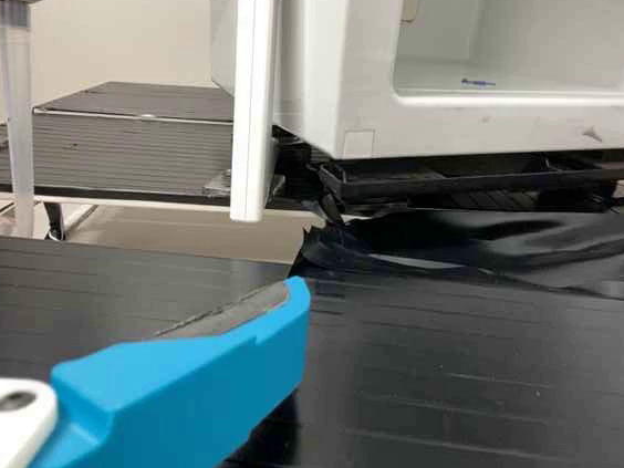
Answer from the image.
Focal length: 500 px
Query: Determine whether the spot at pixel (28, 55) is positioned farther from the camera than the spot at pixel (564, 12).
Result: No.
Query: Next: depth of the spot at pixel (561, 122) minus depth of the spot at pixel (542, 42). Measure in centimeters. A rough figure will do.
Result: My estimate is -14 centimetres.
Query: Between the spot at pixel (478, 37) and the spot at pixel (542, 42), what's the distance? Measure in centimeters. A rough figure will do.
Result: 10 centimetres or so.
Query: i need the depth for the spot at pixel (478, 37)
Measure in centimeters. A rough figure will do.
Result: 56 centimetres or so.
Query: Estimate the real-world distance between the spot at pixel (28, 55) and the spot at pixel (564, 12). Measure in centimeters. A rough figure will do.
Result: I'd say 44 centimetres.
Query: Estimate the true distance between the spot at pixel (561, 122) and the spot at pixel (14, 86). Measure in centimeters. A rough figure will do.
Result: That's roughly 34 centimetres.
